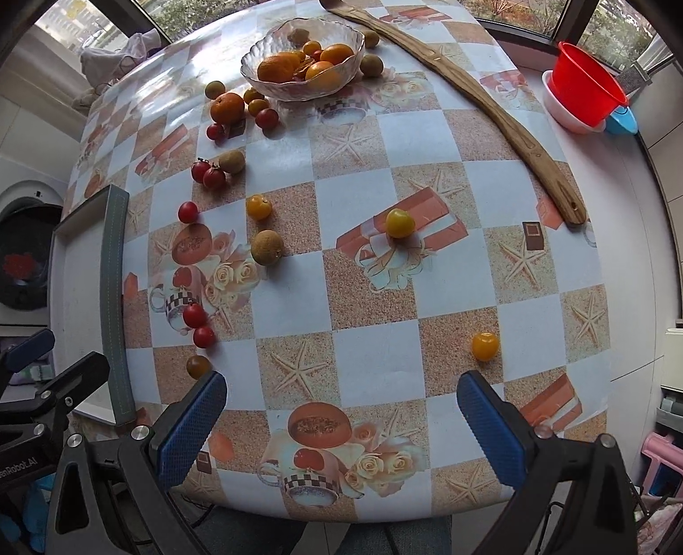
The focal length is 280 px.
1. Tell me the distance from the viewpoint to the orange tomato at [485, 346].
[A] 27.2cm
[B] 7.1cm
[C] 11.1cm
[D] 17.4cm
[D] 17.4cm
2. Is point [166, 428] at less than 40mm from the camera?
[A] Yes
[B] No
[B] No
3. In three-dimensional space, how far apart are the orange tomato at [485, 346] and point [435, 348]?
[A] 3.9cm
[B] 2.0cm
[A] 3.9cm
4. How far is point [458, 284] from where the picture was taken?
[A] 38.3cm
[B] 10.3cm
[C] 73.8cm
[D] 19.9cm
[D] 19.9cm
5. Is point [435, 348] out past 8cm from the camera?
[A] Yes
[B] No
[A] Yes
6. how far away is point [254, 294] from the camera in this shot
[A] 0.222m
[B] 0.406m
[A] 0.222m
